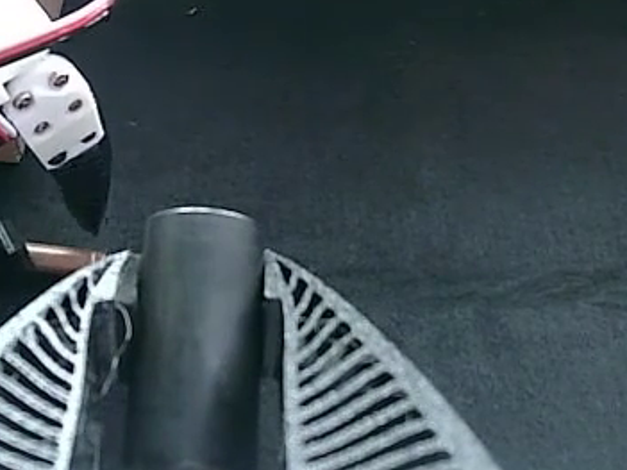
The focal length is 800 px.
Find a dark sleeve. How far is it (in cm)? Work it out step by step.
Position in the image: (195, 331)
Endpoints: (134, 337), (262, 346)
Span in pixels = √((262 - 134)² + (346 - 337)²) = 128 px
True span ≈ 2.0 cm
Distance from the camera = focal length · true span / span in pixels = 800 · 2.0 / 128 = 12.5 cm
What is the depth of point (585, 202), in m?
0.32
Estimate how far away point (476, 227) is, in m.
0.31
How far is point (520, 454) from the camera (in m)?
0.25
